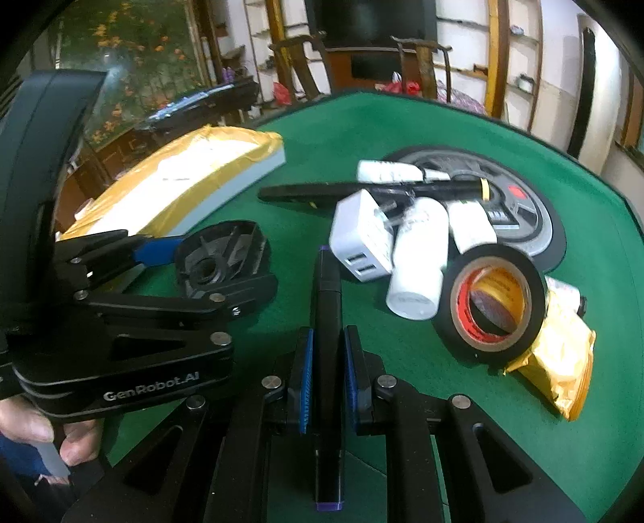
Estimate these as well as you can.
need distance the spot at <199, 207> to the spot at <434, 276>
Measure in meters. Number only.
0.223
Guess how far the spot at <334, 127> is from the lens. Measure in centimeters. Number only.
39.2
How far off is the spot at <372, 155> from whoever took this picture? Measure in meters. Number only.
0.305
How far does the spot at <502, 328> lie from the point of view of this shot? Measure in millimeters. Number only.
117
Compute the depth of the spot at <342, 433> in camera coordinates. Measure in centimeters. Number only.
9.1
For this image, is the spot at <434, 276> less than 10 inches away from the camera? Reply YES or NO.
YES
